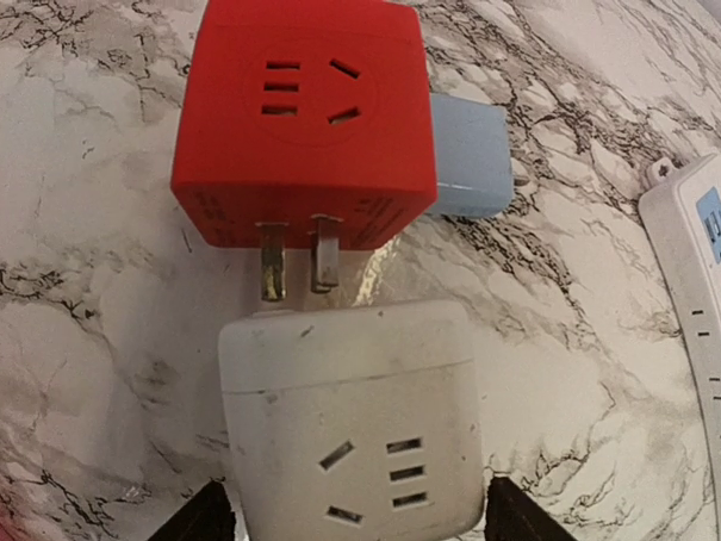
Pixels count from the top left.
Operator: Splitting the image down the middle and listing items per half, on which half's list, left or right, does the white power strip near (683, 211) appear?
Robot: Right.
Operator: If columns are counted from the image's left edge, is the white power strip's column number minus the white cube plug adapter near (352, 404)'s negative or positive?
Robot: Positive.
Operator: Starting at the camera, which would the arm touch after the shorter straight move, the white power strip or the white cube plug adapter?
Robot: The white cube plug adapter.
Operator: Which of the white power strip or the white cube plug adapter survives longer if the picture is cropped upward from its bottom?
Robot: The white power strip.
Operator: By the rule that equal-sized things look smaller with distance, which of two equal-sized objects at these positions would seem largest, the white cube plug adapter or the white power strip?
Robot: The white cube plug adapter.
